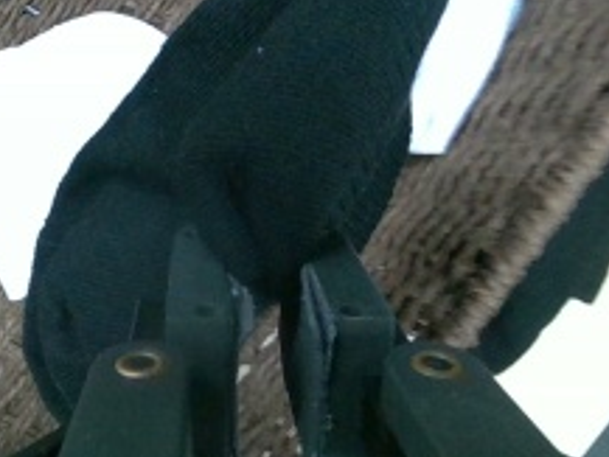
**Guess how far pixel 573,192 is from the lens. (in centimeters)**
17.4 cm

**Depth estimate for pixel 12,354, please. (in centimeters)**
24.7 cm

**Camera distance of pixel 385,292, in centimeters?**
21.0 cm

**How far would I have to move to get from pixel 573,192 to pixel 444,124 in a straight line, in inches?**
3.2 in

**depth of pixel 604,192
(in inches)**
12.3 in

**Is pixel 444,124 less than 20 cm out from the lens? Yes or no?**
no

